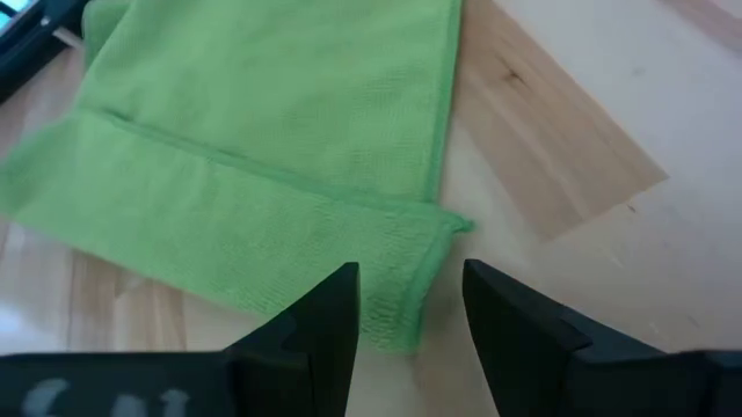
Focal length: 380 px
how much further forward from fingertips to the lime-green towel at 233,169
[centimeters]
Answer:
About 7.5cm.
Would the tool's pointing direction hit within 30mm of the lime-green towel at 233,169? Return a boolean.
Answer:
False
